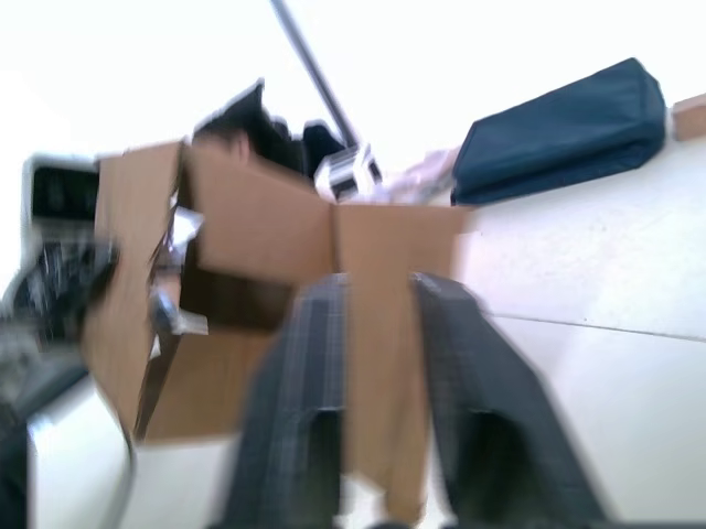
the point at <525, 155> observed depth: 476 mm
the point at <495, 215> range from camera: 491 mm
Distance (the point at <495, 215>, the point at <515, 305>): 181 mm
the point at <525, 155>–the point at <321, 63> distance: 765 mm
